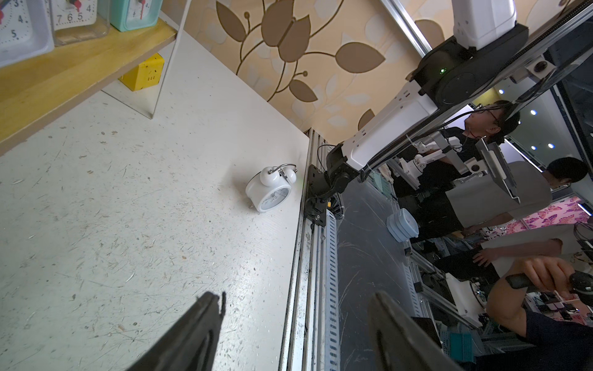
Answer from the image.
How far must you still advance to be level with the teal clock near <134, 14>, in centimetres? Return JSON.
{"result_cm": 21.8}

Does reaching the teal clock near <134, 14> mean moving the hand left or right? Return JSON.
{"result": "left"}

